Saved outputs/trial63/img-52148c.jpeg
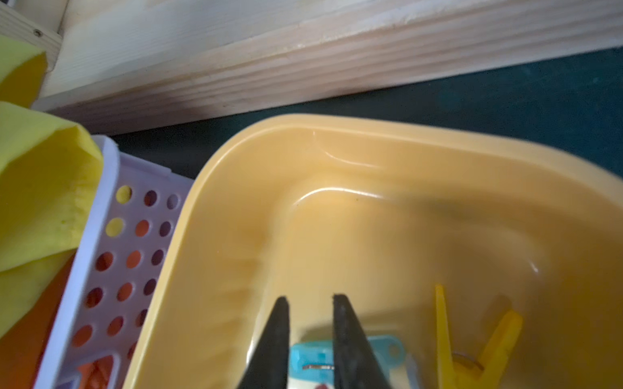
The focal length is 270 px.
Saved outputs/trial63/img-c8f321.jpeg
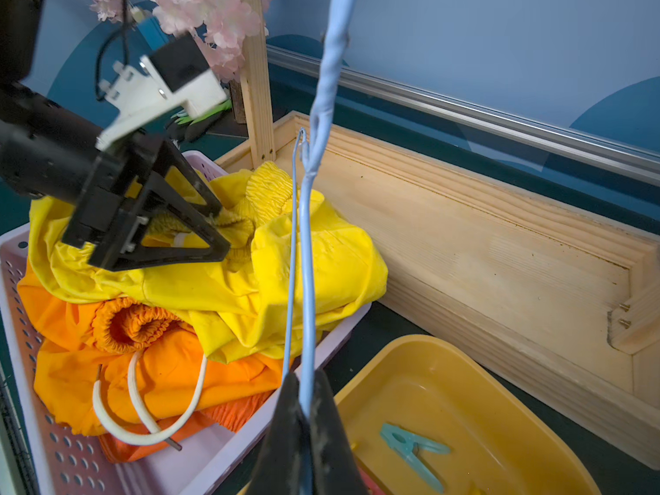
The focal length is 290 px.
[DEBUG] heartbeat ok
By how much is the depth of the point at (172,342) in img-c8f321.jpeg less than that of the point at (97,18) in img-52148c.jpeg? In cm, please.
4.5 cm

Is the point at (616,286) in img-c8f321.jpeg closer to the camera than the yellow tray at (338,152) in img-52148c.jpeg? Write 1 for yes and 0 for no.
0

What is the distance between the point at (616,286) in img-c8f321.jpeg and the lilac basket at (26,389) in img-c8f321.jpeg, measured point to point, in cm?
61.2 cm

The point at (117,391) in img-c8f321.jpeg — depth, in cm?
22.5 cm

